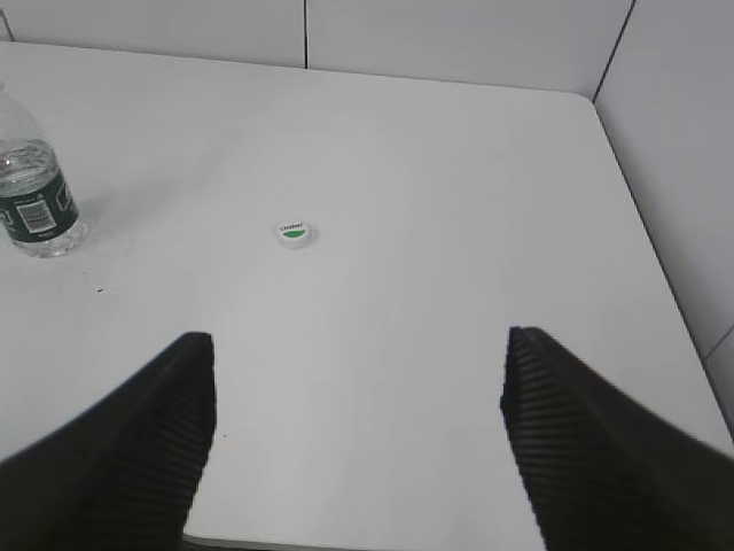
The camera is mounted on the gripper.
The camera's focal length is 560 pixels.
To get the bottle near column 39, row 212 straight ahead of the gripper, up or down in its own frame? down
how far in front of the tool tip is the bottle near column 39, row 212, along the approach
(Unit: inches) 13.5 inches
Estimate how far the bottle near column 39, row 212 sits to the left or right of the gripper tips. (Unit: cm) left 25.8 centimeters
